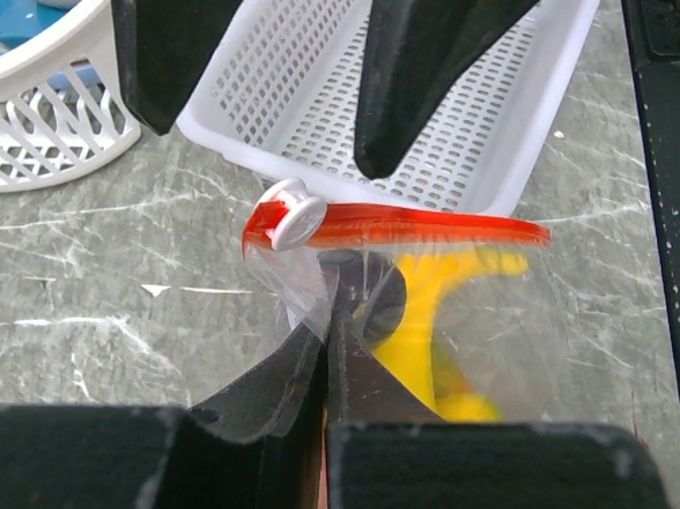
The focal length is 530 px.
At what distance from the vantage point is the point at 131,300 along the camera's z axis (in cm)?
45.6

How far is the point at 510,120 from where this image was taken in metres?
0.47

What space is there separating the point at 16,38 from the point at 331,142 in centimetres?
28.9

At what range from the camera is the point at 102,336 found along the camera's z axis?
44.4 cm

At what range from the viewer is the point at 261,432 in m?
0.07

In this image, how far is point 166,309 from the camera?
44.9 cm

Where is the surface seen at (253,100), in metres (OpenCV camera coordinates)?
(-0.076, -0.136, 0.469)

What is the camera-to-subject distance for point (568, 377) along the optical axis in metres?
0.39

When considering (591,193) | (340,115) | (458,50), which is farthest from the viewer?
(340,115)

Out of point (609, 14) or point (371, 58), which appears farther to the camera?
point (609, 14)

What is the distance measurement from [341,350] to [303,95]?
458 mm

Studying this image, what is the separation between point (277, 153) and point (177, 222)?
4.43 inches

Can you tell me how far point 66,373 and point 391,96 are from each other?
43.2cm

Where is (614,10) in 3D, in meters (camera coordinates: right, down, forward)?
(0.283, -0.252, 0.536)

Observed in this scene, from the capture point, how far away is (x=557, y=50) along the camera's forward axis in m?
0.40

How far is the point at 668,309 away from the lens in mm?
405

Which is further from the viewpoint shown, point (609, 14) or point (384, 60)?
point (609, 14)

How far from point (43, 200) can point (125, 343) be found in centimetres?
18.0

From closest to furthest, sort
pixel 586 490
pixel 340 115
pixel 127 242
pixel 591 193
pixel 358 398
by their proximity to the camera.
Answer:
pixel 586 490 → pixel 358 398 → pixel 591 193 → pixel 127 242 → pixel 340 115

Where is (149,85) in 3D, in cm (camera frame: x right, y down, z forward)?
(-4.3, -3.8, 11.9)

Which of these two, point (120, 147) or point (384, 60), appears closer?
point (384, 60)

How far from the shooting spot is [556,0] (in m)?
0.50

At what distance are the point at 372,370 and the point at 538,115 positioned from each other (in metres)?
0.32
